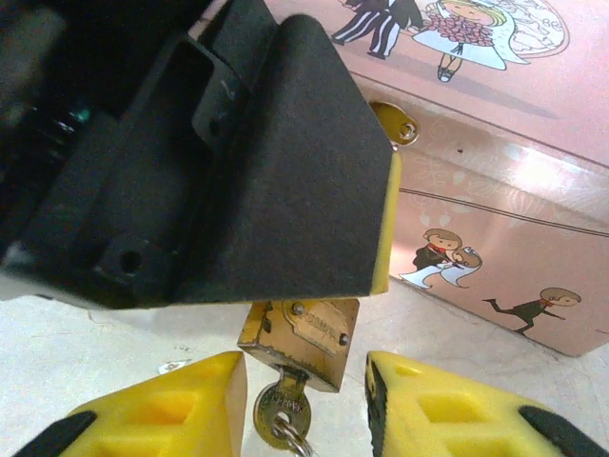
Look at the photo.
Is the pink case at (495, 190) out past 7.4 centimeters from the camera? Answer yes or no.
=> Yes
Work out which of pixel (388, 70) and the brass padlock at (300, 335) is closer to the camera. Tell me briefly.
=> It's the brass padlock at (300, 335).
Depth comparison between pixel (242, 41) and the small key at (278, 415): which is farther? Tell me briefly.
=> That's the small key at (278, 415).
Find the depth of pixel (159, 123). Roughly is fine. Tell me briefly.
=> Roughly 5 centimeters.
